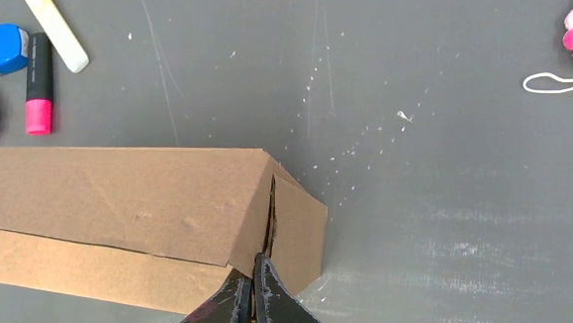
<question>If the gripper moved sideways into the blue eraser, which side of the gripper, right or left, would trail behind the contact, as the camera sees it?</question>
<answer>right</answer>
<question>Is the box at (146,228) closest to the left or right edge of the photo?</question>
<answer>left</answer>
